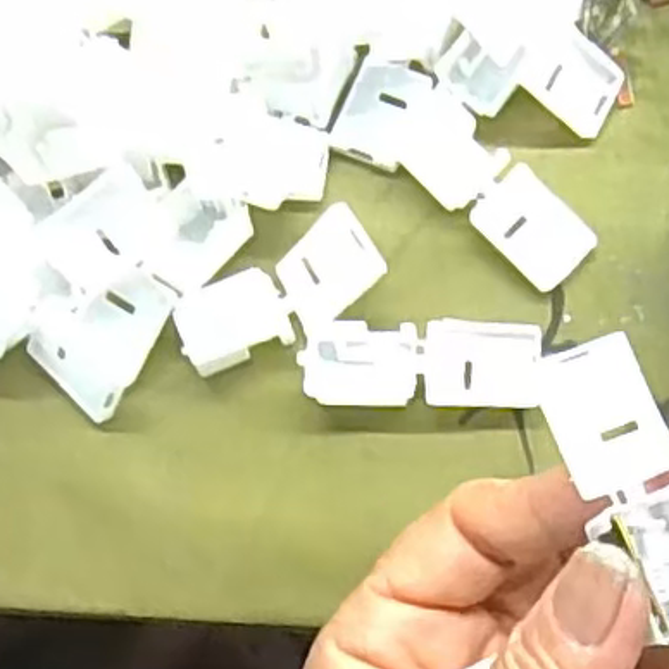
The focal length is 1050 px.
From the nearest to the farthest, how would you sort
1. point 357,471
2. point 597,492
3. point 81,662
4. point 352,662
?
1. point 597,492
2. point 352,662
3. point 357,471
4. point 81,662

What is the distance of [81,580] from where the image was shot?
0.254 metres

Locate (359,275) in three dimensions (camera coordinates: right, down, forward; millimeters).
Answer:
(6, -14, 253)

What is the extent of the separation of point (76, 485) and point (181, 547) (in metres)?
0.031

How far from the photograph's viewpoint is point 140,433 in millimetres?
264

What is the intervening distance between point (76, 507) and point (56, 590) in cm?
2.0

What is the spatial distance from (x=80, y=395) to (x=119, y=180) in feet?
0.171

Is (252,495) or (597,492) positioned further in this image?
(252,495)

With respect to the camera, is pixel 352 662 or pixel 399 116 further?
pixel 399 116

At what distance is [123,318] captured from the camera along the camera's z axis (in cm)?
26.5

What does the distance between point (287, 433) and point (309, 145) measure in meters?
0.074

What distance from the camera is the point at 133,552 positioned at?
25.5 centimetres

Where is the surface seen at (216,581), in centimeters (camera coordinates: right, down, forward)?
(-2.8, 5.9, 25.0)

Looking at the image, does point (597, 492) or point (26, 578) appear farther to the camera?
point (26, 578)

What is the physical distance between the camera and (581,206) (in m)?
0.266

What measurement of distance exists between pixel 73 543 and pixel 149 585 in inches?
0.85

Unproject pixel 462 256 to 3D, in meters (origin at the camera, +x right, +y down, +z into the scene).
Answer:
(0.032, -0.020, 0.266)

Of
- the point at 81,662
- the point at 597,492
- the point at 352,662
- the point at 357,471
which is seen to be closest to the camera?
the point at 597,492

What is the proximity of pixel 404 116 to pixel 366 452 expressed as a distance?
8.8cm

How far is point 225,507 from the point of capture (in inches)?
10.04

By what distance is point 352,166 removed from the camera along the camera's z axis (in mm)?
277

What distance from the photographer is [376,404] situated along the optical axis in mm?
257

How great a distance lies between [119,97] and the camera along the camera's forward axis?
0.878 ft
